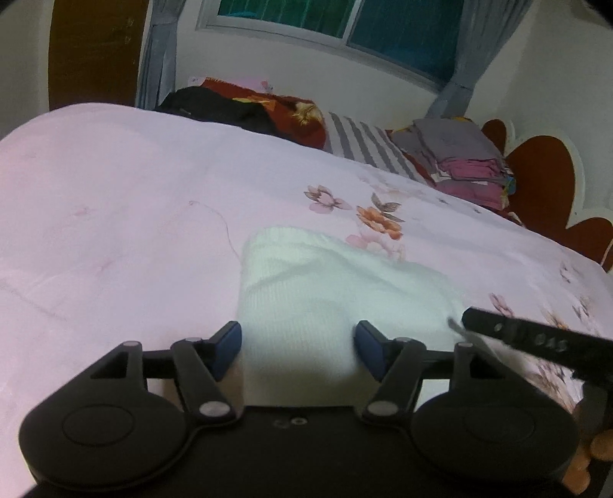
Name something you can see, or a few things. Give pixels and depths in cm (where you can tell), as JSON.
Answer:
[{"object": "pink floral bedspread", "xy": [114, 215], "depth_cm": 20.3}, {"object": "small white knit garment", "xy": [325, 291]}]

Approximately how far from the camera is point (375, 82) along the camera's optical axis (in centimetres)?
152.1

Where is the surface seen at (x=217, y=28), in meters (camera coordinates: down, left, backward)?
(-1.373, 0.500, -1.224)

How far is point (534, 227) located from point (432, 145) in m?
0.74

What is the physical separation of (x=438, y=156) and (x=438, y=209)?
1122 mm

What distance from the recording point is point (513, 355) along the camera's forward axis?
0.23 m

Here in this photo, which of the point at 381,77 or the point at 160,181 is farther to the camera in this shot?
the point at 381,77

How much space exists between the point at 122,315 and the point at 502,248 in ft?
1.70

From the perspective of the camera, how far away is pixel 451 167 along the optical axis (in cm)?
122.9

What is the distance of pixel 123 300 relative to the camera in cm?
16.0

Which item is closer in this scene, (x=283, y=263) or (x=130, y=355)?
(x=130, y=355)

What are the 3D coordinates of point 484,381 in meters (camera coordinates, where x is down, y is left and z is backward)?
(0.034, -0.051, -0.062)

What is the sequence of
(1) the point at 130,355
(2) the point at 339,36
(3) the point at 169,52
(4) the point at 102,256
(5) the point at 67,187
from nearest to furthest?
(1) the point at 130,355 → (4) the point at 102,256 → (5) the point at 67,187 → (3) the point at 169,52 → (2) the point at 339,36

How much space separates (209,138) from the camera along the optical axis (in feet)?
1.10

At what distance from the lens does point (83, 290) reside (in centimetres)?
15.0

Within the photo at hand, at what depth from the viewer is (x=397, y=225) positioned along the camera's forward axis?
1.056ft

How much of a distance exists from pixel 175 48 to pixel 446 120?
169.9 centimetres

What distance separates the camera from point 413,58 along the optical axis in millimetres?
1411
